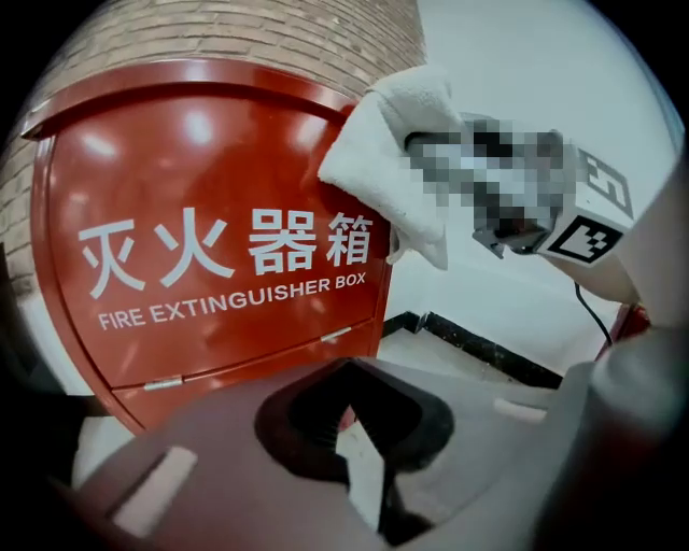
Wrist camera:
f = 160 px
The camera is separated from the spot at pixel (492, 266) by 47.2cm.
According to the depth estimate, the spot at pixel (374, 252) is 16.4cm from the camera.
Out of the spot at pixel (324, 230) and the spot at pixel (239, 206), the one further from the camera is the spot at pixel (324, 230).
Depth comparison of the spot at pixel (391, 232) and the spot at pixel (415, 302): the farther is the spot at pixel (415, 302).
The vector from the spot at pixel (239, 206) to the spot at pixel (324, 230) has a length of 6.2cm.
